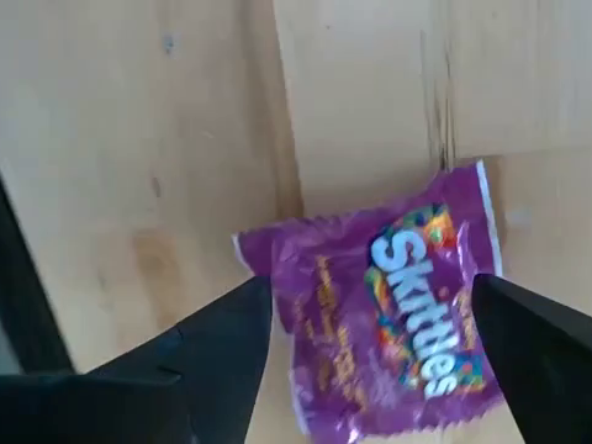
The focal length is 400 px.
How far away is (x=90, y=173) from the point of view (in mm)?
124

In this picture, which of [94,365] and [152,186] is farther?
[94,365]

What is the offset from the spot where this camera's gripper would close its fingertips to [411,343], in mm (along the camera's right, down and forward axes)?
(11, 17, 6)

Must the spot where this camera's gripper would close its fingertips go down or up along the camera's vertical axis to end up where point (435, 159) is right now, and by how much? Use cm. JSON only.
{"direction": "up", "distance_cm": 3.5}

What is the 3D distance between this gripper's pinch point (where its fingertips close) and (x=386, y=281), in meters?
0.004

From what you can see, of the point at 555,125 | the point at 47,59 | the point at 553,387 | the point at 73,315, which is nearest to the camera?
the point at 553,387

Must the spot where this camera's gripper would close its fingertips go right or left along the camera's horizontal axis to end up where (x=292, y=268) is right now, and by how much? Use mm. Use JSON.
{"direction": "left", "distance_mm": 24}

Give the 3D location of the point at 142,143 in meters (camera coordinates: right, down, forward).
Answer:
(-0.043, -0.022, 0.118)

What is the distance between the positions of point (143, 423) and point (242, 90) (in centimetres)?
8.2

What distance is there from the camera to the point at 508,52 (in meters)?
0.09

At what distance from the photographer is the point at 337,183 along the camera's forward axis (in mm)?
110

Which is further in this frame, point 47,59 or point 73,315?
point 73,315

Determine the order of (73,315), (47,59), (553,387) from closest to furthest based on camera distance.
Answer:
(553,387) < (47,59) < (73,315)

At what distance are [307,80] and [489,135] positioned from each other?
0.05 metres

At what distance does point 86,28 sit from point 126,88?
0.056ft

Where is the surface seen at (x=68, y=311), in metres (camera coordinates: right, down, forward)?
(-0.076, 0.030, 0.143)

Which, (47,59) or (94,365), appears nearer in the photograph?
(47,59)

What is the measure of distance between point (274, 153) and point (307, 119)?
0.01m

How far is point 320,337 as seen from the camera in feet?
0.39

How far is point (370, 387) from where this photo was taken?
119mm

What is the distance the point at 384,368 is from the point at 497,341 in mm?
39

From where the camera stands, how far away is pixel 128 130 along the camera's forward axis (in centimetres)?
11.8

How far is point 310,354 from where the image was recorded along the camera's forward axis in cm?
12.0

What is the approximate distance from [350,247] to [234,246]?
0.115 feet

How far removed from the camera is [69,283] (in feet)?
0.46

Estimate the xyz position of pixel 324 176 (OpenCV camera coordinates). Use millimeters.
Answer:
(8, -12, 110)

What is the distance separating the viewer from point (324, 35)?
99 millimetres
